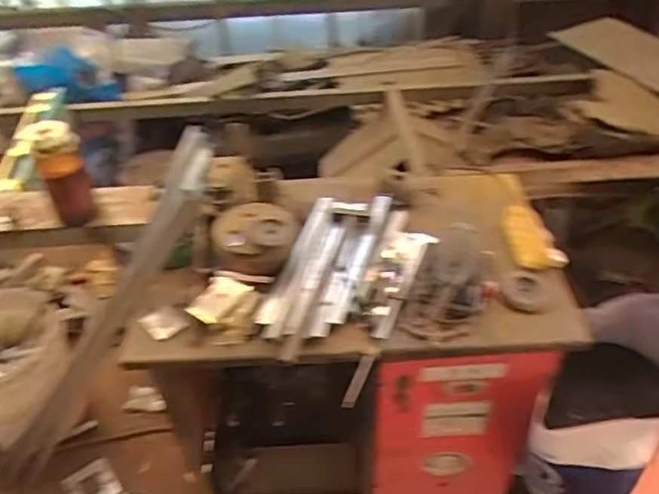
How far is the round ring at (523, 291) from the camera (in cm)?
104.8
